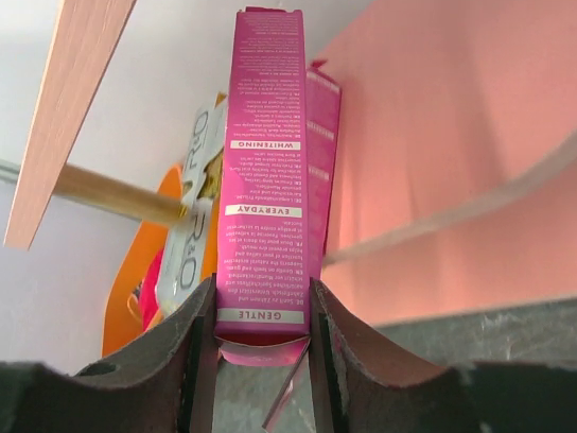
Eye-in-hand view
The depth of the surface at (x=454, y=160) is 19.6 centimetres.
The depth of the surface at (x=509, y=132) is 17.7 centimetres.
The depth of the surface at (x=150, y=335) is 9.1 centimetres.
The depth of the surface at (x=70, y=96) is 13.5 centimetres.
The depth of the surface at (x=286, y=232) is 14.8 centimetres.
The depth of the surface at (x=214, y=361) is 12.1 centimetres.
